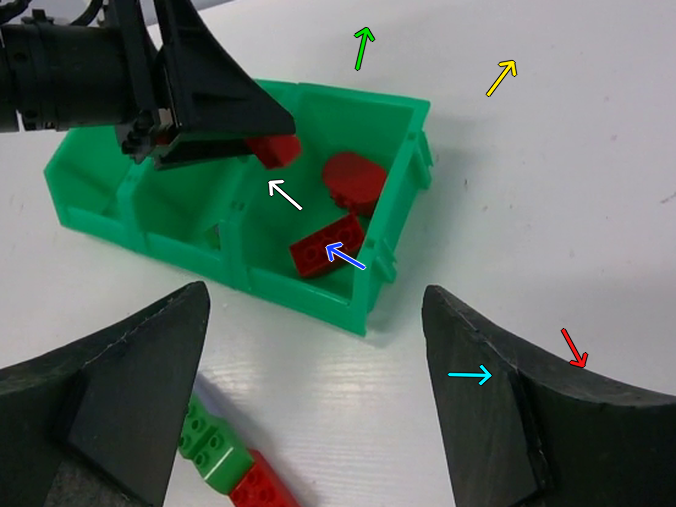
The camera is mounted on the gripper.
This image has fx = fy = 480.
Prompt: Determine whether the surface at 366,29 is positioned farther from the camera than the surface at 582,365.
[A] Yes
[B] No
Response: [A] Yes

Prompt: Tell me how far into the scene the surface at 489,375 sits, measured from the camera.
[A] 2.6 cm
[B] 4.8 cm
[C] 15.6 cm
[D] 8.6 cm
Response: [D] 8.6 cm

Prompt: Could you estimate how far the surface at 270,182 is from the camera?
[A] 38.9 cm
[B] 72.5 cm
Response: [A] 38.9 cm

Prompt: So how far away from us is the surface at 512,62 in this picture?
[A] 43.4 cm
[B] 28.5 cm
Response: [A] 43.4 cm

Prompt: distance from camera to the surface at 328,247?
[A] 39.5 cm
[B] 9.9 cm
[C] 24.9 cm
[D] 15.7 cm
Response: [A] 39.5 cm

